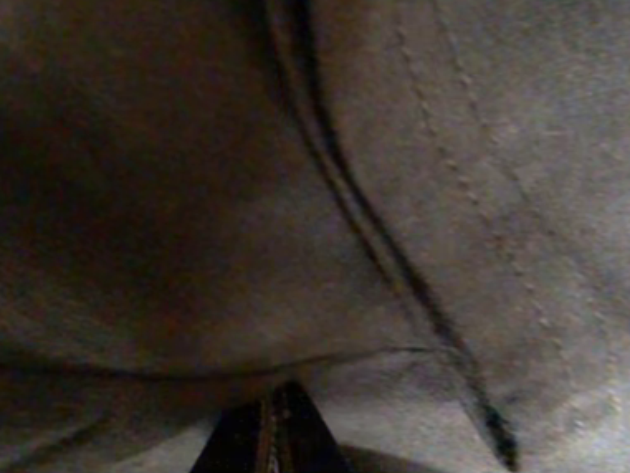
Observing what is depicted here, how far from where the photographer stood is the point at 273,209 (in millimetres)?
78

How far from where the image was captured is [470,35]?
7.1 cm

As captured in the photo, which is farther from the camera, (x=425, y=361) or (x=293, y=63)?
(x=425, y=361)

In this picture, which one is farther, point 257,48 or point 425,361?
point 425,361

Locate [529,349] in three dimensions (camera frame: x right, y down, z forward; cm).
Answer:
(3.6, 1.9, 9.5)

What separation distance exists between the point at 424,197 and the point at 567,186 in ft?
0.072

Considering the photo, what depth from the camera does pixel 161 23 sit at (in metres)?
0.064

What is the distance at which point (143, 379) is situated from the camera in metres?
0.084

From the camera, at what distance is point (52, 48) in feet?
0.209

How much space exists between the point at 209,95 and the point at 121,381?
0.047m

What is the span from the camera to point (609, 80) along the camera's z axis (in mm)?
75

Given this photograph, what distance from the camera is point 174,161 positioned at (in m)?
0.073

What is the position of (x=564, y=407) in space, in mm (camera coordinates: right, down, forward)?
(45, 31, 102)

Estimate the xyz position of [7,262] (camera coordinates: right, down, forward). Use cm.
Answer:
(-4.3, 0.4, 7.2)

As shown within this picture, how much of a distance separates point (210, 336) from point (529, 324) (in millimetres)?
53

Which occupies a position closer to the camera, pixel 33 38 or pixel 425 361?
pixel 33 38

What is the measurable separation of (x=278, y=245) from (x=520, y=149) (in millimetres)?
38

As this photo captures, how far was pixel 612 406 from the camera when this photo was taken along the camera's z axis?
0.103 meters

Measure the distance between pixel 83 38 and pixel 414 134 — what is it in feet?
0.149

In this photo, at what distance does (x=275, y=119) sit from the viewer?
7.2 cm
